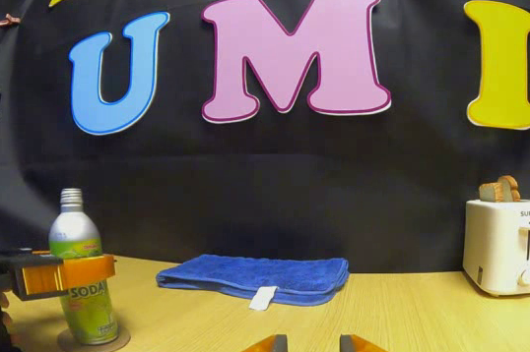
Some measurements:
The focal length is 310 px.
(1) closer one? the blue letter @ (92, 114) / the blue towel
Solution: The blue towel
